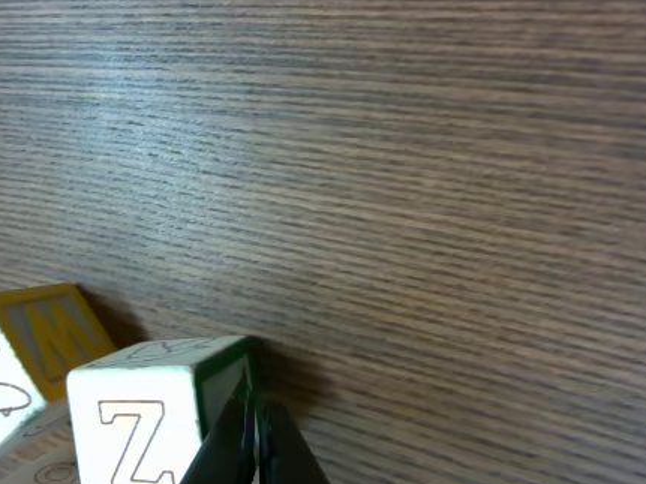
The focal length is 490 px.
Estimate how far from the lens pixel 538,333 is. Measure in inches. 4.0 inches
What's the range from the camera to pixel 609,195? Measure in inches. 3.8 inches
Estimate the camera's range to pixel 502,38. Measure in inches. 3.9 inches
How far away does pixel 245,120 sit from the point where this was shot? Measure in inches. 4.5 inches
From the camera, how far is pixel 409,478? Measure in inches. 4.3 inches
What is the Euclidean distance between pixel 245,120 and pixel 409,478? Measure in inches. 3.5 inches
Tell me the distance between pixel 23,328 and pixel 609,195. Measure in inches. 4.9 inches
